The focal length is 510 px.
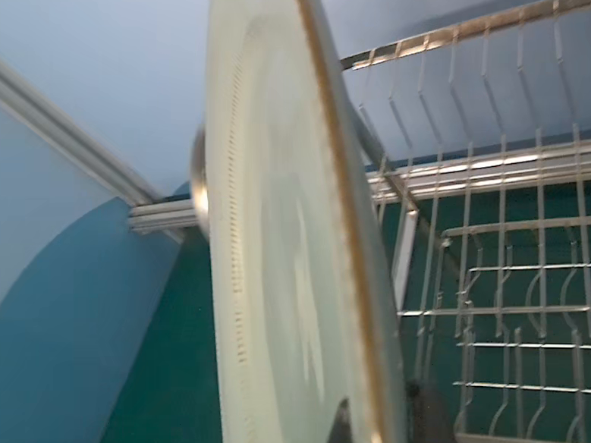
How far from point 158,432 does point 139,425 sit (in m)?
0.043

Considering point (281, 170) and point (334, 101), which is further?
point (281, 170)

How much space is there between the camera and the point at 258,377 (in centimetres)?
20.1

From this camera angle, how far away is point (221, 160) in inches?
8.30

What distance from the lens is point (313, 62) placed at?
0.078 m

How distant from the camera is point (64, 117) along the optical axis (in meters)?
0.811

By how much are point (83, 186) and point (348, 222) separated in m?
0.872

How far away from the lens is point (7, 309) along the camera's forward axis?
78.8cm

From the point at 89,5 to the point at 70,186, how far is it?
328 mm

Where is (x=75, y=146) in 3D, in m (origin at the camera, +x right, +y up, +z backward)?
(-0.331, 0.117, -0.835)

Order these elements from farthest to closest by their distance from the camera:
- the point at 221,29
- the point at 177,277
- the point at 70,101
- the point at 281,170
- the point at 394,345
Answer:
the point at 177,277, the point at 70,101, the point at 221,29, the point at 281,170, the point at 394,345

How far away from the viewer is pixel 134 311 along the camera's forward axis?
911mm

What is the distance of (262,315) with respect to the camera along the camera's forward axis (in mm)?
193

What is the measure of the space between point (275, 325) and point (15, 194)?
0.724 meters

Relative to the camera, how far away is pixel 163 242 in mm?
962

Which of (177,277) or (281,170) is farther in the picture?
(177,277)

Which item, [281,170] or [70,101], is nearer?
[281,170]

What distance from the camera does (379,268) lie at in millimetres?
71

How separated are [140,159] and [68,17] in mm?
275

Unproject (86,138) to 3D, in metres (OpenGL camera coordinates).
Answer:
(-0.319, 0.129, -0.840)

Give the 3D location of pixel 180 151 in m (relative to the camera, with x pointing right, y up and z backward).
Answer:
(-0.170, 0.107, -0.811)

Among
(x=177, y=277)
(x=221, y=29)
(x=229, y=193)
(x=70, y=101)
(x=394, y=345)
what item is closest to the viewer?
(x=394, y=345)

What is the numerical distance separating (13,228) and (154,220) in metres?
0.195
